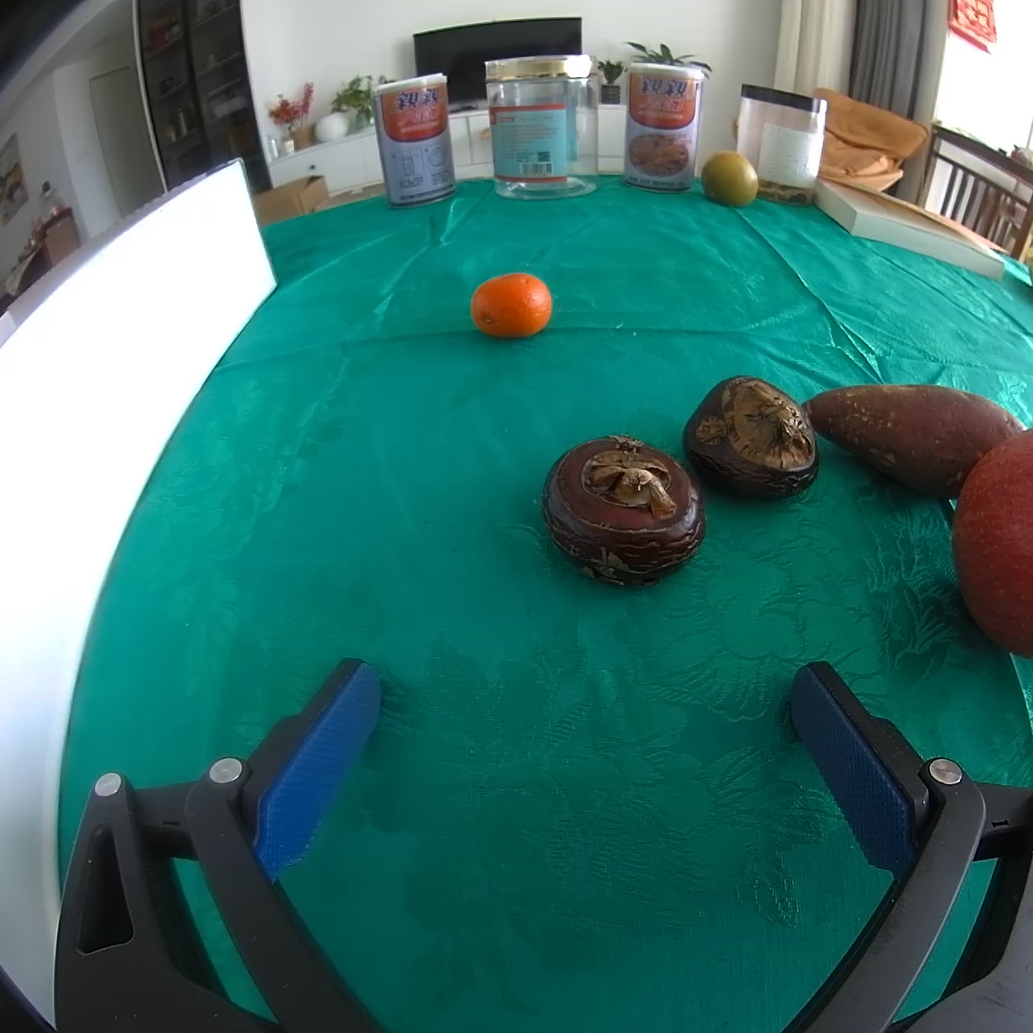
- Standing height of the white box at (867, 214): 1 in.
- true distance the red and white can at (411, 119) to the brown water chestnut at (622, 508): 15 in.
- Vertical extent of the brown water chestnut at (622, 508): 1 in.
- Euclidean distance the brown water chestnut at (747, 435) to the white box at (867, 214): 14 in.
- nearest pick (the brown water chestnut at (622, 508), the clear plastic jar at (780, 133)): The brown water chestnut.
